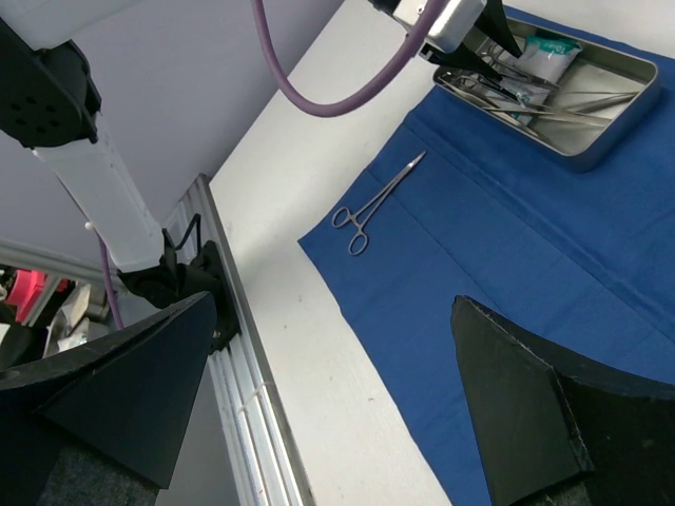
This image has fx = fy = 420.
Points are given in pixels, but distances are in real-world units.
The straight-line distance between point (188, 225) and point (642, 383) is 80 cm.
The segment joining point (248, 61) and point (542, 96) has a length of 54 cm.
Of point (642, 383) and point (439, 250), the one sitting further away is point (439, 250).
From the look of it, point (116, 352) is 9 cm from the camera.
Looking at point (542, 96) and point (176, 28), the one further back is point (176, 28).
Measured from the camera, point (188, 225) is 79 cm away.
